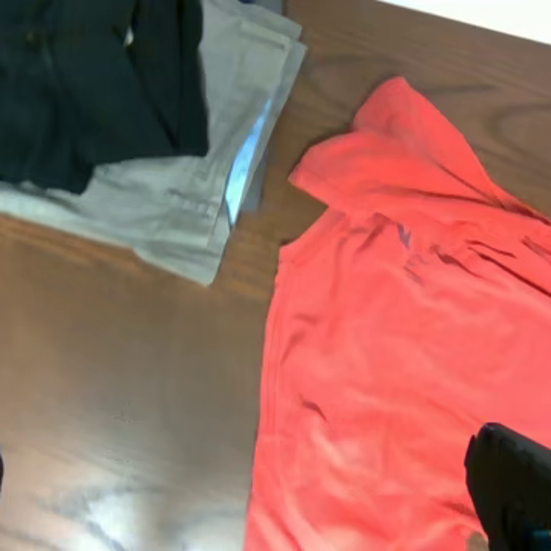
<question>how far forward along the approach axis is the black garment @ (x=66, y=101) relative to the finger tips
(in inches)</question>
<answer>13.5 in forward.</answer>
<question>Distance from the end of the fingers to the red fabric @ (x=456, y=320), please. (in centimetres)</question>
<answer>About 44.6 cm.</answer>
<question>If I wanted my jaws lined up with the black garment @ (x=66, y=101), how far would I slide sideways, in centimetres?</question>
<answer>My estimate is 13.4 cm left.</answer>
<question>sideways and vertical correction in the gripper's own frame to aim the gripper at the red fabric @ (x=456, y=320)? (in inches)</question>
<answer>Move 8.5 in right and 7.1 in down.</answer>
